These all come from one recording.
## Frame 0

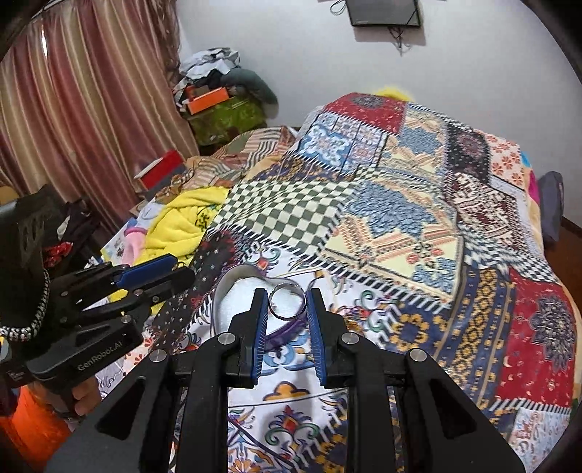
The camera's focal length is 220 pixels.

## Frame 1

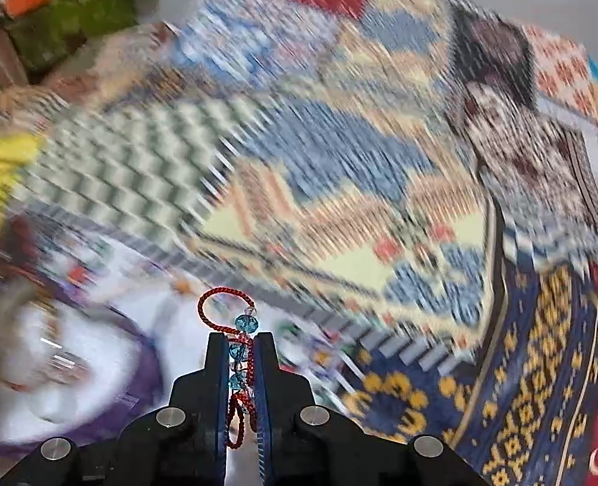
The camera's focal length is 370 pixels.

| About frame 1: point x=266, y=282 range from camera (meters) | 0.190 |
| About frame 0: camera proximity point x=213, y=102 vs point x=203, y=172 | point x=203, y=172 |
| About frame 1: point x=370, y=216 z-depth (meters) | 0.197 |
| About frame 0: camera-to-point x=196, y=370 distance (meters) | 0.061 |
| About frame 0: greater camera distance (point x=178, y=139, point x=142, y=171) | point x=178, y=139 |
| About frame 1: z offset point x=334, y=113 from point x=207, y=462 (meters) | 0.213 |
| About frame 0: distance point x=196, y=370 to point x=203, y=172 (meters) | 0.908 |
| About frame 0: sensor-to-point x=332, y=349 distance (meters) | 0.075 |
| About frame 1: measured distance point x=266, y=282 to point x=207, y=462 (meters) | 0.129 |
